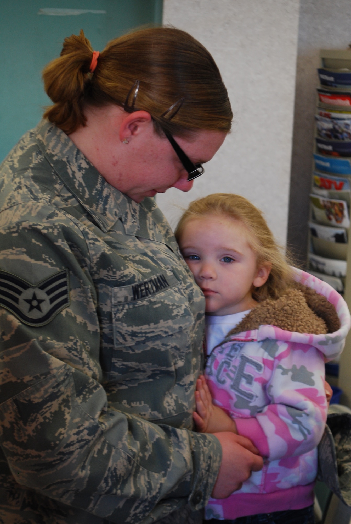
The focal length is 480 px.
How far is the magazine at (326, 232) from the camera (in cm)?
304.1
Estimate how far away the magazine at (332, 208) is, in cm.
305.1
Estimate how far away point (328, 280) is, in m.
3.049
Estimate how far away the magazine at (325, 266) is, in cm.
304.7
